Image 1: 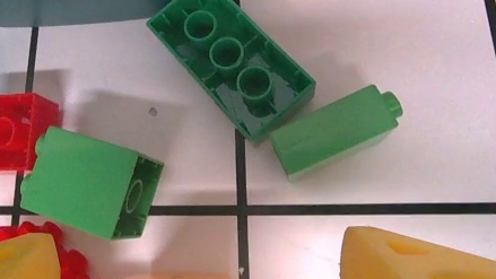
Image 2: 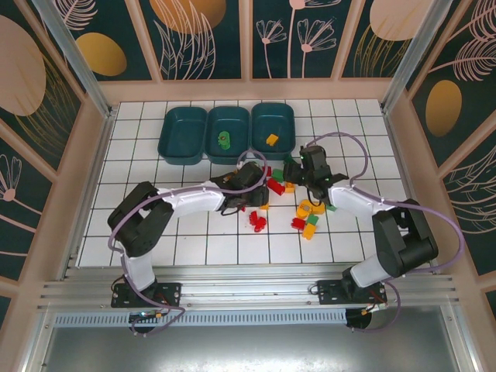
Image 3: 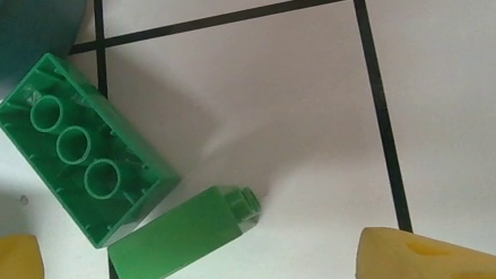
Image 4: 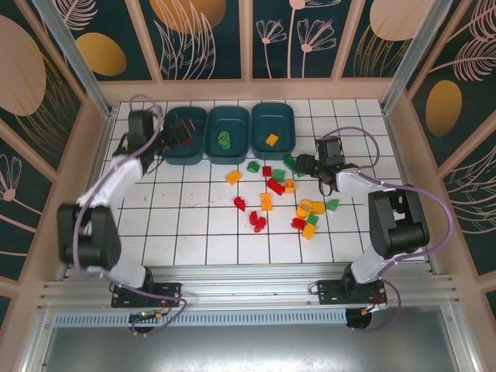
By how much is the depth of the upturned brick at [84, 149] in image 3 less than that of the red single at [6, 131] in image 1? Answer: 2.6 cm
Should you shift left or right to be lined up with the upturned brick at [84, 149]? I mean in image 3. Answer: Left
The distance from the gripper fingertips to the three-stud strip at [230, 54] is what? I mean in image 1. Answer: 9.9 cm
